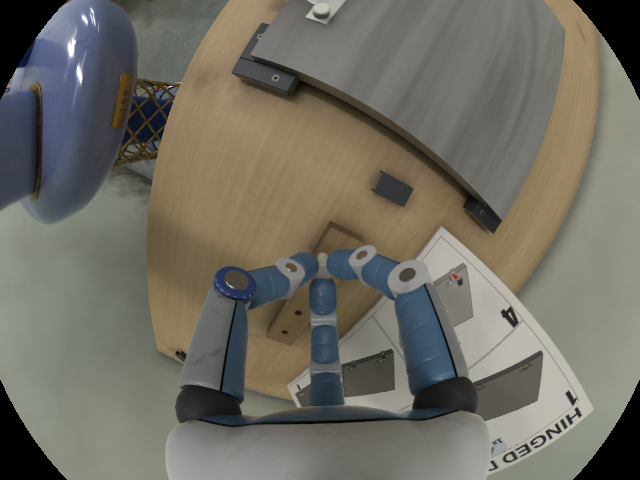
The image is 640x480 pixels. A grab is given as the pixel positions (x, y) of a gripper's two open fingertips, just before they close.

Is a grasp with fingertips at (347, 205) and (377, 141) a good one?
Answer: No

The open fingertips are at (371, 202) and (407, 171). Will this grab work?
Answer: Yes

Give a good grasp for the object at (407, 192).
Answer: [[380, 206], [401, 168]]

